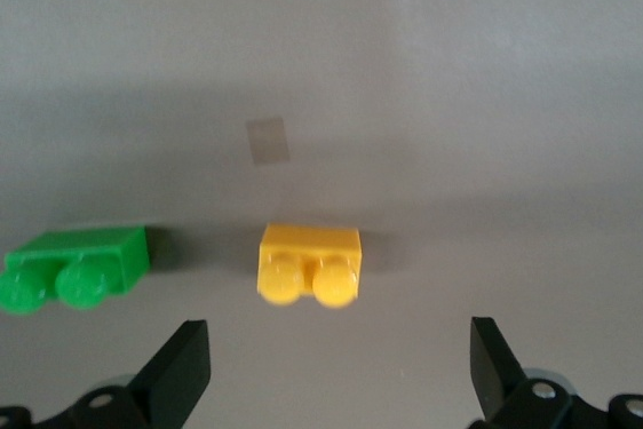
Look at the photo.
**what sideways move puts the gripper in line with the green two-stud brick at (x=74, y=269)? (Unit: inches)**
Left 6.1in.

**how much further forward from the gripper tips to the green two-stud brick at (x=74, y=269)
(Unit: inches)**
About 3.2in.

